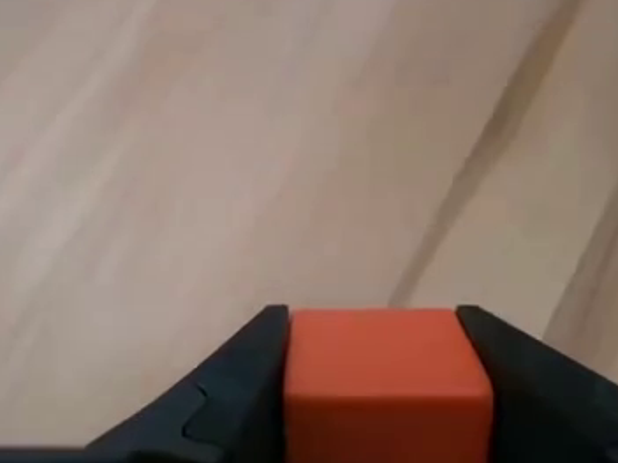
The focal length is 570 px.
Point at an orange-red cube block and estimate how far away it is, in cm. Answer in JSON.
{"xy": [389, 395], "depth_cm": 7.9}
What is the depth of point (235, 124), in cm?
17.9
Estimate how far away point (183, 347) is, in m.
0.167
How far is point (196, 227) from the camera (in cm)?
17.3
